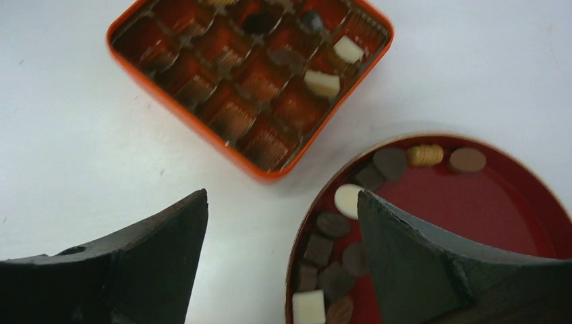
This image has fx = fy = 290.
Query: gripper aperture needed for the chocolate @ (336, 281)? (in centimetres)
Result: About 2.7 centimetres across.
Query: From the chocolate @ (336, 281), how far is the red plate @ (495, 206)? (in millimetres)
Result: I'd say 192 millimetres.
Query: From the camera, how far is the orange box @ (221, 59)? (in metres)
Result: It's roughly 0.278 metres from the lens.
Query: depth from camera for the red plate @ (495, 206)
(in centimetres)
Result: Depth: 30.4 centimetres.
